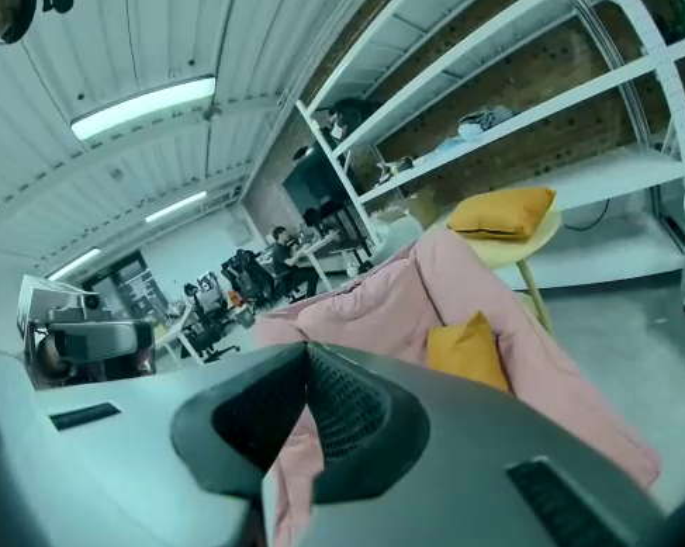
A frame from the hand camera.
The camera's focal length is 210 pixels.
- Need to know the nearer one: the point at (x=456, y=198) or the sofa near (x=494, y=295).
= sofa near (x=494, y=295)
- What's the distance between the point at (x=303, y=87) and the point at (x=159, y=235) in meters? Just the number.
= 4.66
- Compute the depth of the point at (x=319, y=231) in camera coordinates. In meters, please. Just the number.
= 2.93
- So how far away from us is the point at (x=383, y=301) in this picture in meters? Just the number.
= 0.57
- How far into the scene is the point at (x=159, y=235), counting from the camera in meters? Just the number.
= 3.93
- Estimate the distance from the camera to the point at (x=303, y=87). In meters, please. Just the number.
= 1.94
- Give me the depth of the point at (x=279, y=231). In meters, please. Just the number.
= 2.83
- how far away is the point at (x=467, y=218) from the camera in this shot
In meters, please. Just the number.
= 0.69
